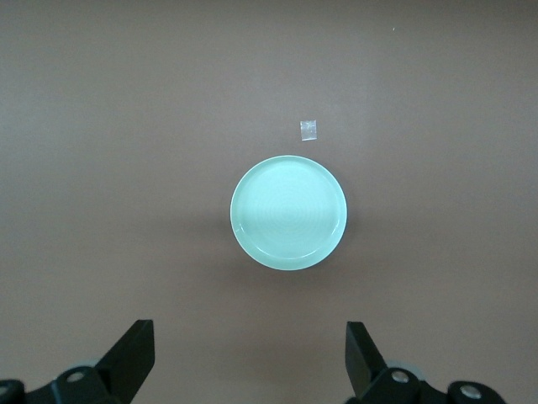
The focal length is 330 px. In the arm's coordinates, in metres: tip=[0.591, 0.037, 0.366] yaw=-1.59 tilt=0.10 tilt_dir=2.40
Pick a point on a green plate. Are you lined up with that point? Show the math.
Green plate: pixel (288, 209)
Where the gripper would land: (280, 206)
Offset right in the picture ~ 0.013 m
Offset up in the picture ~ -0.006 m
Picture right, in the arm's axes = (cos(yaw), sin(yaw)) = (cos(-1.59), sin(-1.59)) = (-0.019, -1.000)
Picture up, in the arm's axes = (-sin(yaw), cos(yaw)) = (1.000, -0.019)
Move = offset right * picture right + offset up * picture up = 0.013 * (-0.019, -1.000) + (-0.006) * (1.000, -0.019) = (-0.006, -0.013) m
Goal = tip + move = (0.591, 0.037) + (-0.006, -0.013) = (0.585, 0.024) m
Distance to move = sqrt((-0.006)**2 + (-0.013)**2) = 0.014 m
Lined up (within 0.02 m)? 0.014 < 0.02, so yes
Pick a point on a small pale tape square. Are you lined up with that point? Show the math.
Small pale tape square: pixel (308, 132)
Where the gripper would land: (280, 206)
Offset right in the picture ~ 0.047 m
Offset up in the picture ~ 0.117 m
Picture right, in the arm's axes = (cos(yaw), sin(yaw)) = (cos(-1.59), sin(-1.59)) = (-0.019, -1.000)
Picture up, in the arm's axes = (-sin(yaw), cos(yaw)) = (1.000, -0.019)
Move = offset right * picture right + offset up * picture up = 0.047 * (-0.019, -1.000) + 0.117 * (1.000, -0.019) = (0.116, -0.049) m
Goal = tip + move = (0.591, 0.037) + (0.116, -0.049) = (0.707, -0.012) m
Distance to move = sqrt(0.116**2 + (-0.049)**2) = 0.126 m
Lined up (within 0.02 m)? 0.126 >= 0.02, so no
